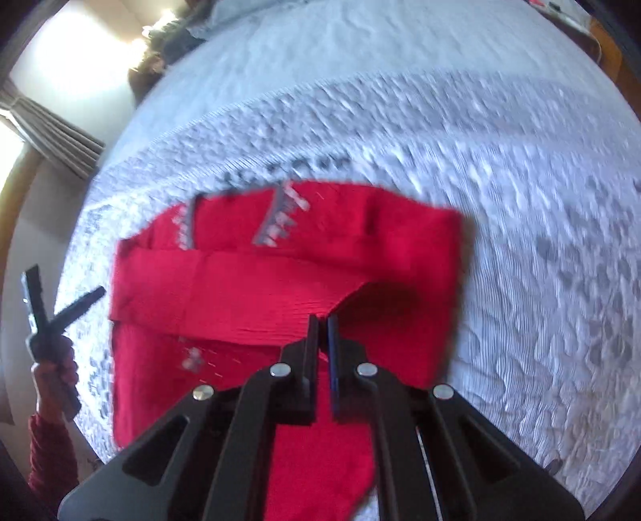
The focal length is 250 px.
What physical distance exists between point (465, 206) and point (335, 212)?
12.5cm

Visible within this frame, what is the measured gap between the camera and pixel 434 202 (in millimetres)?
204

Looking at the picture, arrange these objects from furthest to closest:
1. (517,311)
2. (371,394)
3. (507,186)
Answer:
(507,186) → (517,311) → (371,394)

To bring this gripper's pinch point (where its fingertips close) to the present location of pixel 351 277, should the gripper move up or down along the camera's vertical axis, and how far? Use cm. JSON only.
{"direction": "up", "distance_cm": 2.5}

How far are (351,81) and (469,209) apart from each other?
269 mm

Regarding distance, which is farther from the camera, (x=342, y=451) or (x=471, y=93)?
(x=471, y=93)

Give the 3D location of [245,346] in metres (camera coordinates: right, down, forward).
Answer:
(-0.074, 0.080, 0.223)

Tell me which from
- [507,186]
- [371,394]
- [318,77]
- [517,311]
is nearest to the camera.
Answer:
[371,394]

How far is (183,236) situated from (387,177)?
28.4 cm

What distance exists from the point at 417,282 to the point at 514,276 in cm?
8.5

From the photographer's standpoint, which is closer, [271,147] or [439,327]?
[439,327]

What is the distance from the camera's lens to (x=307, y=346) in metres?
0.095

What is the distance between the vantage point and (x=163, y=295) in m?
0.285

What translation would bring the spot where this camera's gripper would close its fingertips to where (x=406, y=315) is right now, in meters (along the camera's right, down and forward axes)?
(0.063, 0.002, 0.045)

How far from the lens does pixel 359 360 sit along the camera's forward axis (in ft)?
0.286

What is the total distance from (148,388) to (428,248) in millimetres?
378

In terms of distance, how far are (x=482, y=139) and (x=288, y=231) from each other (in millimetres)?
236

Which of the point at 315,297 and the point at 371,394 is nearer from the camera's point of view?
the point at 371,394

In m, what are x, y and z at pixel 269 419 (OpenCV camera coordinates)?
(-0.015, 0.045, 0.060)

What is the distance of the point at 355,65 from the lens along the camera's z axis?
308 mm

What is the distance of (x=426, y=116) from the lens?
0.765ft

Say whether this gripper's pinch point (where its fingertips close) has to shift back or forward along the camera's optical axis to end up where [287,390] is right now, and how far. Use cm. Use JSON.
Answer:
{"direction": "back", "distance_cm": 5.5}

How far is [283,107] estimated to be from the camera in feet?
1.101

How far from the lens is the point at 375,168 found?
243 mm

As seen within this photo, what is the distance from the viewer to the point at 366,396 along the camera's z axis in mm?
72

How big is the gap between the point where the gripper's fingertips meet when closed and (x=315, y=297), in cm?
7.6

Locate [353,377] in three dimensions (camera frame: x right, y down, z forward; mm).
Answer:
(11, 39, 77)
